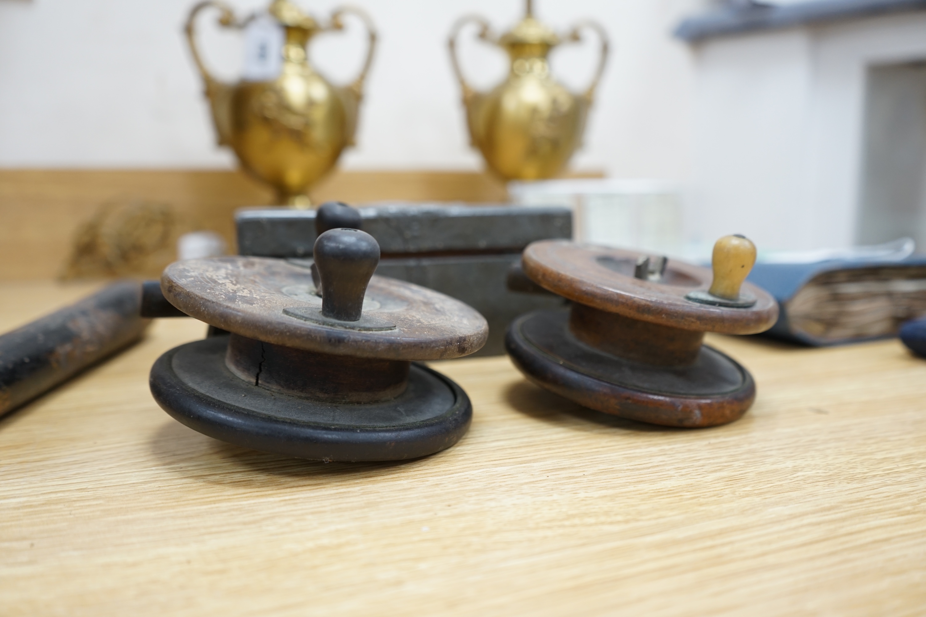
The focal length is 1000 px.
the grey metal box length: 167 millimeters.
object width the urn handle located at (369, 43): 36 millimeters.
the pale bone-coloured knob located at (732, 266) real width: 15 millimeters.
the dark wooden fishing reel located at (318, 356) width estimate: 105 millimeters.
